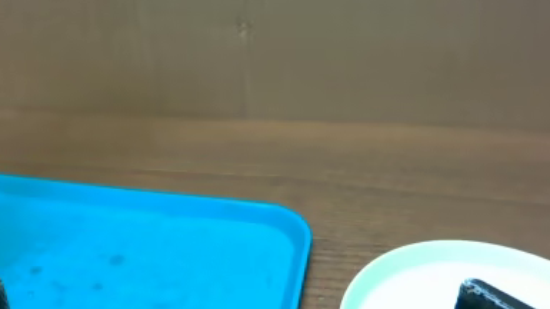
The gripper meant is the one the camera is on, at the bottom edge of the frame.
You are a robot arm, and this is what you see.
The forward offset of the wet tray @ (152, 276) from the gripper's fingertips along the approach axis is 21.3 centimetres.
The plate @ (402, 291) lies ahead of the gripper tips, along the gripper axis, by 16.9 centimetres.
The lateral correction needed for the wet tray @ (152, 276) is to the left.
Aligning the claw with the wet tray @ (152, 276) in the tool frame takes 6.2 centimetres to the left and 18.3 centimetres down.
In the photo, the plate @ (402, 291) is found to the right of the gripper.
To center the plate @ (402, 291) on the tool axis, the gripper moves 11.6 centimetres to the right and 15.6 centimetres down.
